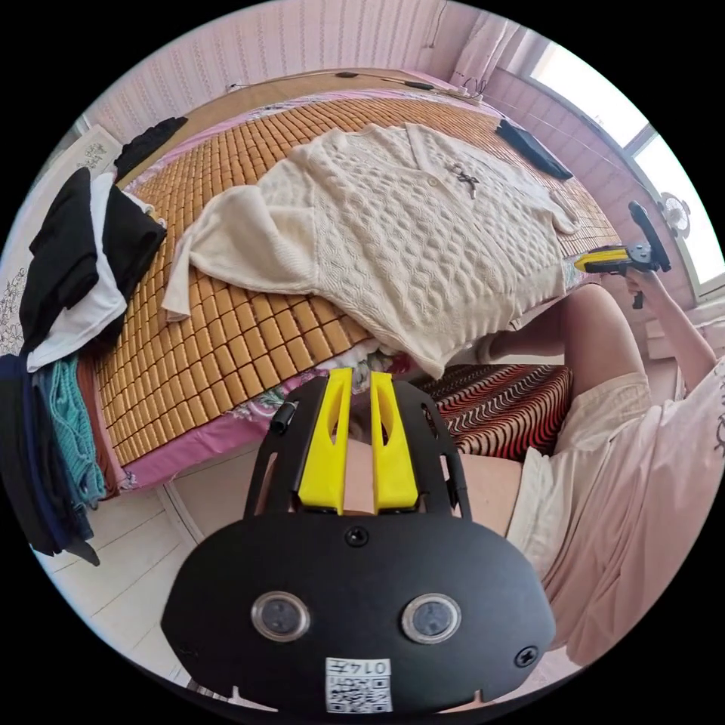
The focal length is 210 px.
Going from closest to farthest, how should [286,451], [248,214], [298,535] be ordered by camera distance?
[298,535], [286,451], [248,214]

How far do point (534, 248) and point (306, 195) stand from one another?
19.26 inches

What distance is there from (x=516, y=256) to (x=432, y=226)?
0.191 m

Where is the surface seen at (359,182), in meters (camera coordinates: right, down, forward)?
(-0.014, -0.357, 0.310)

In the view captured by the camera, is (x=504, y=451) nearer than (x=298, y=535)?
No

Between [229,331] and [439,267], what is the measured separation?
13.43 inches

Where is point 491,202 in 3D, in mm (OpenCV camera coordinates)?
(279, -375, 337)

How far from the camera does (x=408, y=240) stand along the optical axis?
30.9cm

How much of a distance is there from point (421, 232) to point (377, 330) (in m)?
0.194

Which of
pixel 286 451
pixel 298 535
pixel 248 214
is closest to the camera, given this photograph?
pixel 298 535

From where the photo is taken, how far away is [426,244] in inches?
12.22

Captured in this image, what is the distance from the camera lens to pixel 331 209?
0.304 m

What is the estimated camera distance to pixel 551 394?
32.6 cm

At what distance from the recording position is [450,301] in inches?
12.28

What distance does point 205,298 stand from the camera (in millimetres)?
282

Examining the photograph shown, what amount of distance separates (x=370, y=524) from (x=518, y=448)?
39.8 centimetres

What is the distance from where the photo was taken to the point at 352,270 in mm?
299

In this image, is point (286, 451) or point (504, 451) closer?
point (286, 451)

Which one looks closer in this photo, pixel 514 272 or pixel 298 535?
pixel 298 535

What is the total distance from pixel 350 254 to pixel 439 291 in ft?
0.496

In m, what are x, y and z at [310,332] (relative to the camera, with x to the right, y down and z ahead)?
(-0.078, -0.053, 0.290)

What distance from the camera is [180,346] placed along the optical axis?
0.890 ft

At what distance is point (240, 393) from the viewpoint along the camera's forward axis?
10.84 inches
